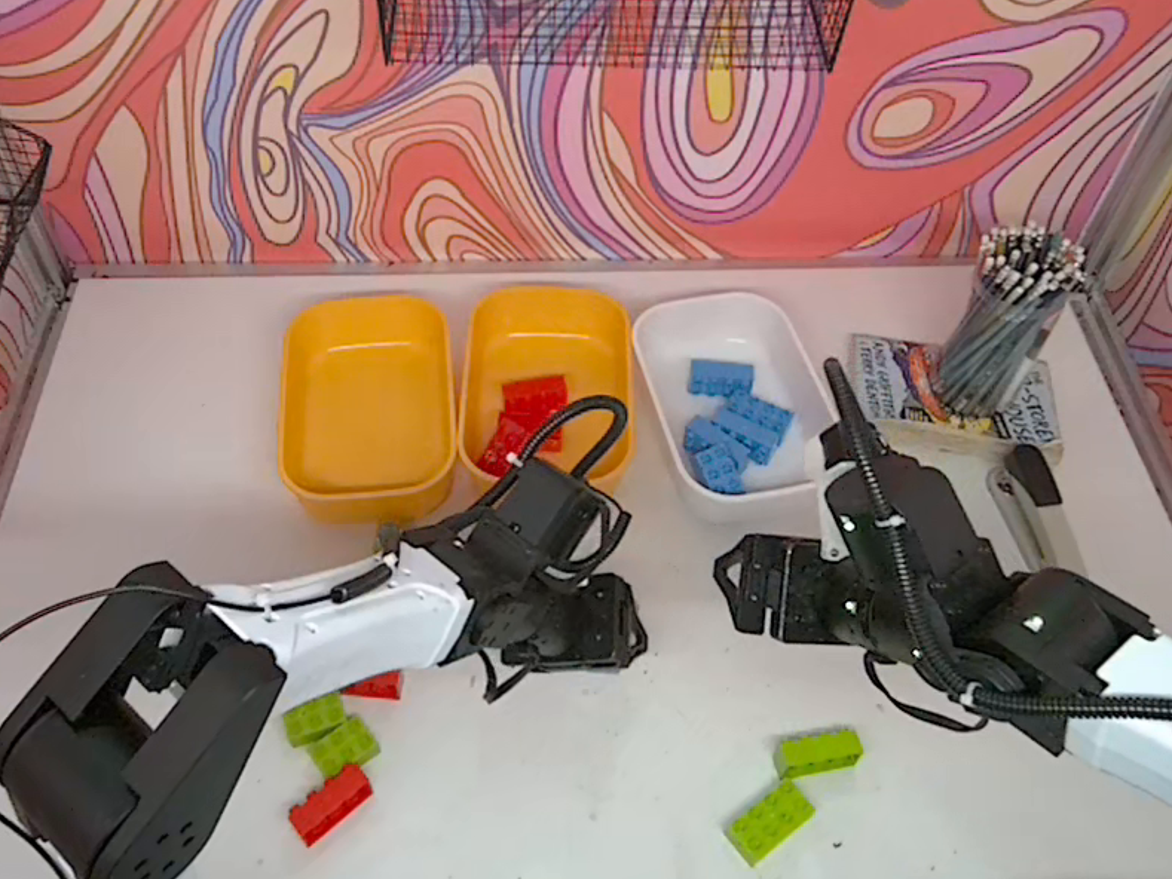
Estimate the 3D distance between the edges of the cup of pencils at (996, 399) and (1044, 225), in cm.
17.3
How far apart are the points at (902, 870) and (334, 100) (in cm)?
86.8
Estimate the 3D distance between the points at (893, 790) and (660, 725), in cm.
19.0
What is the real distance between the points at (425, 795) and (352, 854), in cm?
7.0
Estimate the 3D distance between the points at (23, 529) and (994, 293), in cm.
93.7
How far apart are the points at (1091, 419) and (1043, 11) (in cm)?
41.1
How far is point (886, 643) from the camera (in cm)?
64.6
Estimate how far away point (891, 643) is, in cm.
63.7
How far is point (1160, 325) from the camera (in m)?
1.172
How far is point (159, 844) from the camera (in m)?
0.476
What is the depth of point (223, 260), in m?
1.283
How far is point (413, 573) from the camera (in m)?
0.626
